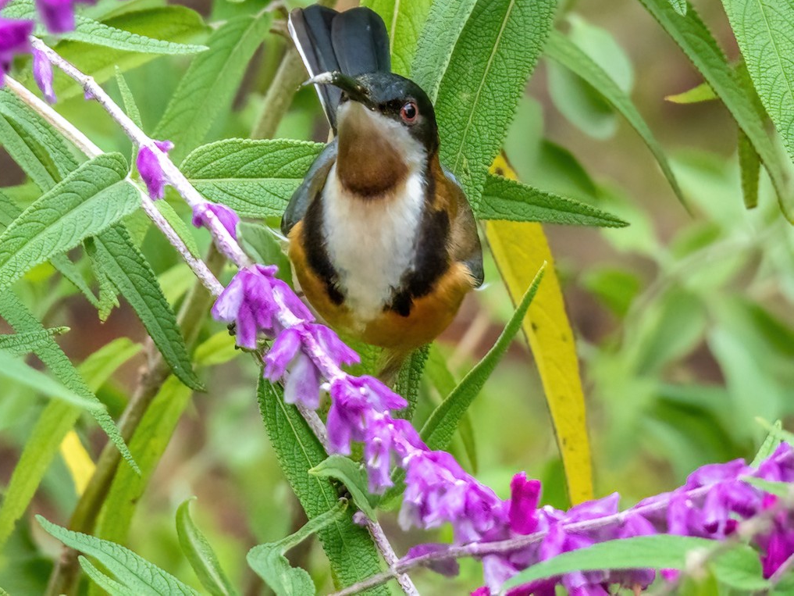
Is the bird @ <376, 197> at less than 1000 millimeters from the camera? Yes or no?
yes
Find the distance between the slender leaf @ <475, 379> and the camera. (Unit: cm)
34.2 centimeters
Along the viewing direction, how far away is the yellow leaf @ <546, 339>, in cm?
43.9 centimeters
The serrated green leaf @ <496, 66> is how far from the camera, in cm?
39.0 centimeters
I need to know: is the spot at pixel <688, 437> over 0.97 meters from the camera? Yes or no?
no
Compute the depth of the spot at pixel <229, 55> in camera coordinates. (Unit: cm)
43.9 centimeters
